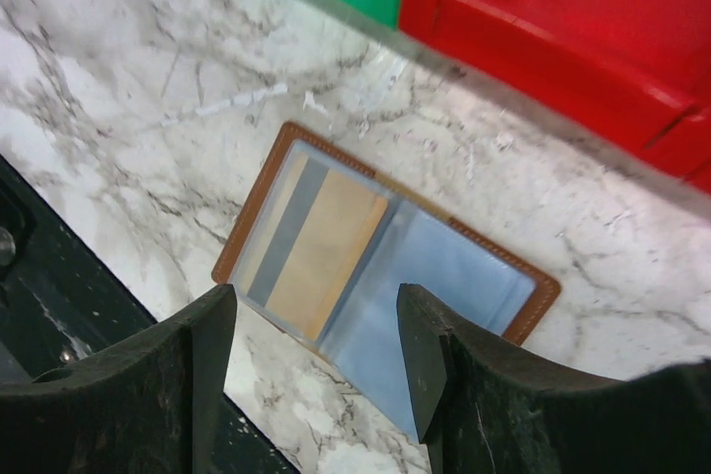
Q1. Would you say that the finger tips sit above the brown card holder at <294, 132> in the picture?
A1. no

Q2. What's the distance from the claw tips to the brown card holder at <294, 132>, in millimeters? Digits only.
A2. 110

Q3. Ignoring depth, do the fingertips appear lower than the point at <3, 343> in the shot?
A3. no

